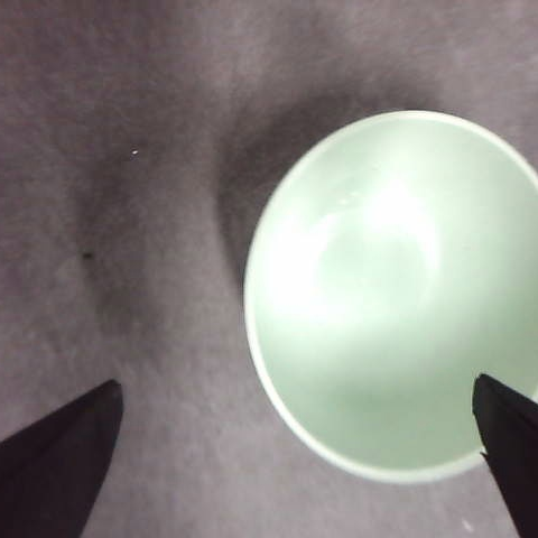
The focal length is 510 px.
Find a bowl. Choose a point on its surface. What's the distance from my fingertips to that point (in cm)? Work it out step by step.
Where the fingertips would meet: at (303, 391), depth ≈ 12.3 cm
Bowl: at (409, 291), depth ≈ 24.2 cm
Ahead = object depth − fingertip depth = 24.2 − 12.3 = 11.9 cm
Right of the fingertips ≈ 5.1 cm
Down from the fingertips ≈ -1.9 cm
Total distance = √(ahead² + right² + down²) = √(11.9² + 5.1² + (-1.9)²) = 13.1 cm
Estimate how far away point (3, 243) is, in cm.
20.2
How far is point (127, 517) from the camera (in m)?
0.219
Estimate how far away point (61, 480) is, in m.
0.096
